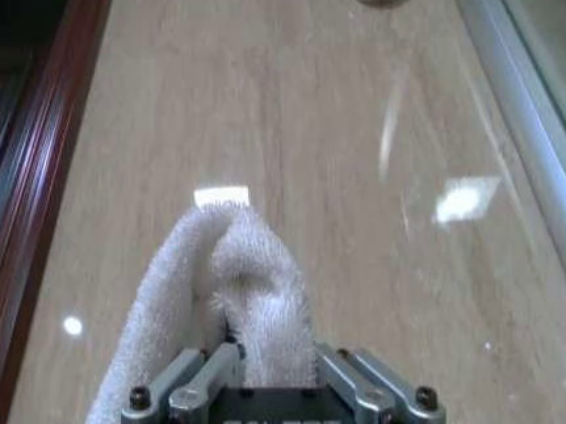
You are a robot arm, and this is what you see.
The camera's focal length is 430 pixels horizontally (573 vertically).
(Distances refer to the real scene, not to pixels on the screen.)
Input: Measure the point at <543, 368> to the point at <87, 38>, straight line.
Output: ~23.1 in
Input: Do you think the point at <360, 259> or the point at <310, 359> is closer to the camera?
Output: the point at <310, 359>
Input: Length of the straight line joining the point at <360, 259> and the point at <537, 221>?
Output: ~6.9 in
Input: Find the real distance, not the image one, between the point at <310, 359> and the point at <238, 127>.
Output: ~14.1 in
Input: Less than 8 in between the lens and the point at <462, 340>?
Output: no
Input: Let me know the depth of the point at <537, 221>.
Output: ~16.9 in
